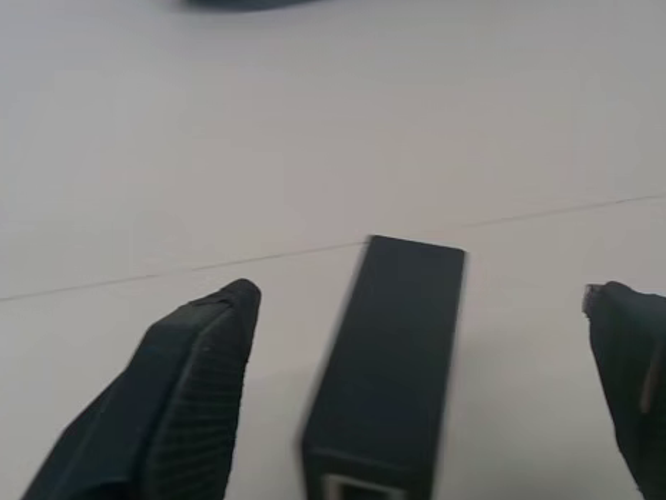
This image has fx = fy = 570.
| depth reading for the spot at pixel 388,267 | 114 mm |
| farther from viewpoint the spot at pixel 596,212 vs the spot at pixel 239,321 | The spot at pixel 596,212 |
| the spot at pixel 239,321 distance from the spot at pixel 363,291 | 25 mm |
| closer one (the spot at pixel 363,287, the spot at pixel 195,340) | The spot at pixel 195,340 |
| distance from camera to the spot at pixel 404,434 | 82 mm |
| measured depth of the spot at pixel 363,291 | 108 mm |
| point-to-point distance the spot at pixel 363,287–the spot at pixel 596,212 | 142 mm |
